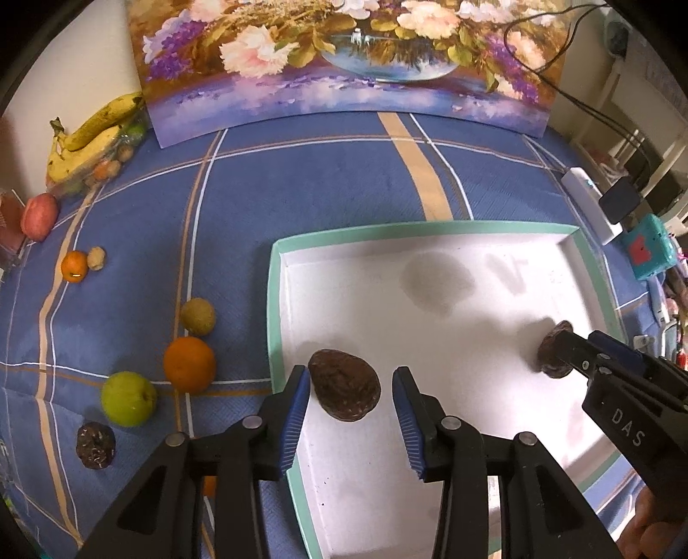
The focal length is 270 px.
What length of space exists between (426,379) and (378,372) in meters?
0.032

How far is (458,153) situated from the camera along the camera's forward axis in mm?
241

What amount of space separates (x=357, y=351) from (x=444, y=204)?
0.145 meters

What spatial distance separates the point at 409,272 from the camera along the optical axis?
186 millimetres

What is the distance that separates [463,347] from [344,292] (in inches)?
3.57

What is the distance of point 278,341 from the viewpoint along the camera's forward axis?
0.470 feet

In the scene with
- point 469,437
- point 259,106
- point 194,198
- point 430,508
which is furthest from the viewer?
point 259,106

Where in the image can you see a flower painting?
[344, 60]

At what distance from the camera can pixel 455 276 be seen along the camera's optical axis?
187mm

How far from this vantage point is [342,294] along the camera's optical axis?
0.582ft

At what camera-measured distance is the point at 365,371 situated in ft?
0.432

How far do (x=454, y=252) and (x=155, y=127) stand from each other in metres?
0.381

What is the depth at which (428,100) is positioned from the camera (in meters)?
0.256

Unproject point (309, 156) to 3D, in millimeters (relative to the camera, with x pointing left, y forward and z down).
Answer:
(37, 224, -140)

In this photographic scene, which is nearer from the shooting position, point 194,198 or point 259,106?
point 194,198

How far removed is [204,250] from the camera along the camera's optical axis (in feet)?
0.608

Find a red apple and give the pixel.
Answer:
[40, 216]

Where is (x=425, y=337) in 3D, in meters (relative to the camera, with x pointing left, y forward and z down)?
(-0.051, 0.169, 0.023)

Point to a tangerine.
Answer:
[74,265]

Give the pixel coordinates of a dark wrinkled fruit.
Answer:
[96, 444]

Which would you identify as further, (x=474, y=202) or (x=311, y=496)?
(x=474, y=202)

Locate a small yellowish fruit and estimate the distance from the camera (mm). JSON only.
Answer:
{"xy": [198, 316], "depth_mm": 150}

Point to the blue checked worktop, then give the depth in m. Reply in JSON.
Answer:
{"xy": [301, 181], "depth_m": 0.211}
